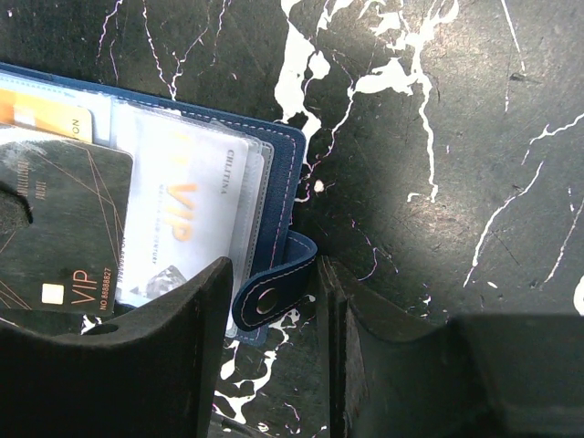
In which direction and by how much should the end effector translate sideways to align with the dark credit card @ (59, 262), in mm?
Should be 95mm left.

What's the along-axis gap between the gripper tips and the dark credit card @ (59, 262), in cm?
I'd say 0.6cm.

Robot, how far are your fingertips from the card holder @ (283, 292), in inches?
The card holder @ (283, 292) is 0.8in away.

